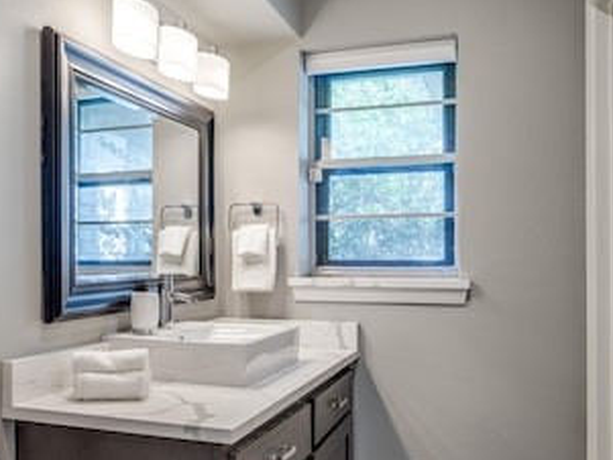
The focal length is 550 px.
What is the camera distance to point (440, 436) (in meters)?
1.88

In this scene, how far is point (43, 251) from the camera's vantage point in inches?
52.4

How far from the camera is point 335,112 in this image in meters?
2.23

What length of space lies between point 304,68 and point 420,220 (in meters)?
0.75

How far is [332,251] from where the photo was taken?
221 centimetres

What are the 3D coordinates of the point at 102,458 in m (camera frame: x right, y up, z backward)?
(-0.43, -0.49, -1.15)

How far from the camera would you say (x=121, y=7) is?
4.80 ft

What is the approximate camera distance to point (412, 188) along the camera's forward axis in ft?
6.95

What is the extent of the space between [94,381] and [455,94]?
157cm

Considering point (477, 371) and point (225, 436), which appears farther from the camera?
point (477, 371)

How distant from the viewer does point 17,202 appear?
4.20ft

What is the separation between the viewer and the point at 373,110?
2193mm

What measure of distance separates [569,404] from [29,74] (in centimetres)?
182

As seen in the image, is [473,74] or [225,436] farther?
[473,74]

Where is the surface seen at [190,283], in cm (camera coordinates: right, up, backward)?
(-41, -20, -196)

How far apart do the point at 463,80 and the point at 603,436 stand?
1.24 metres

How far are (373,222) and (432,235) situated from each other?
235 mm

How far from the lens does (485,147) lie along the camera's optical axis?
1920 mm

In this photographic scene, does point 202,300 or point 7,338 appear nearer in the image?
point 7,338

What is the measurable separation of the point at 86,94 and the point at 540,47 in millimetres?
1436

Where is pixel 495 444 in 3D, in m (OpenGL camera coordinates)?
(0.64, -0.73, -1.82)
